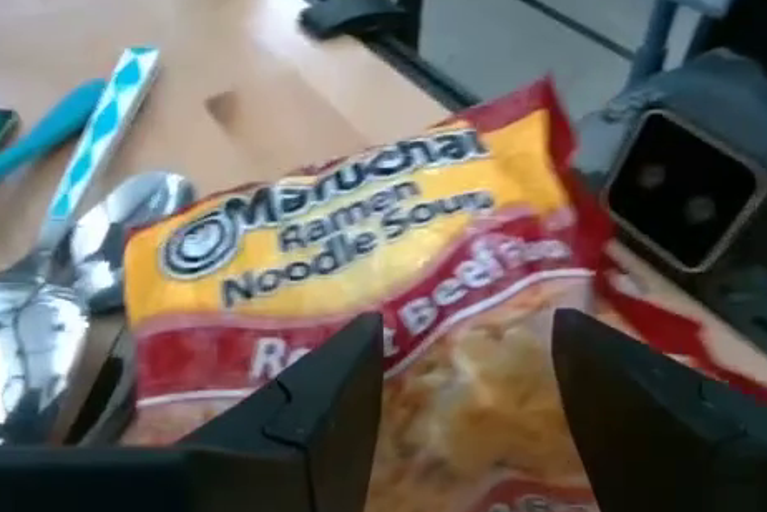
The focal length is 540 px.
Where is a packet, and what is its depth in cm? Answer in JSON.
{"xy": [440, 230], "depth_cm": 12.6}
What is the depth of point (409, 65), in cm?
27.1
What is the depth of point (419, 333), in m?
0.113
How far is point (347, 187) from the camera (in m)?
0.139
